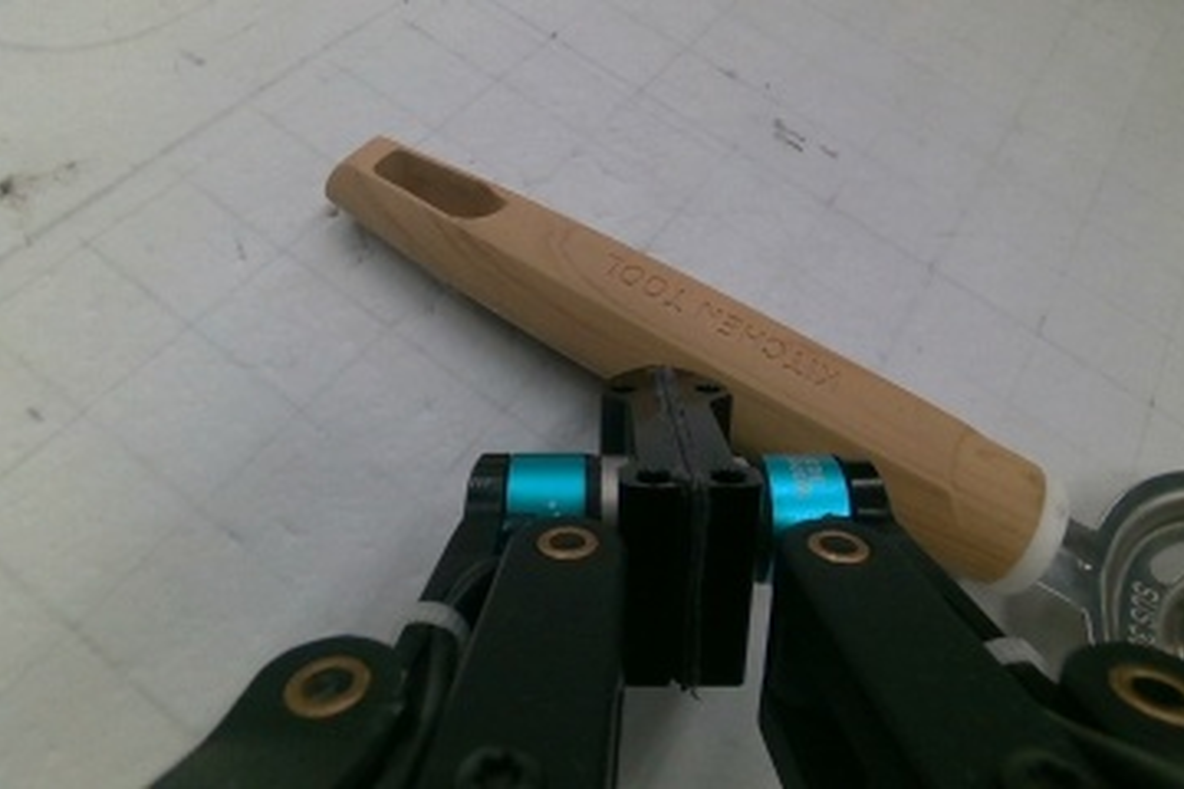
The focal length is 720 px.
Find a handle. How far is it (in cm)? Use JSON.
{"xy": [633, 304], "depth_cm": 10.5}
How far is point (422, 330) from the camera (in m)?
0.118
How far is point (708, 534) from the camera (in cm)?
7.0
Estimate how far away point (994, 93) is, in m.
0.174
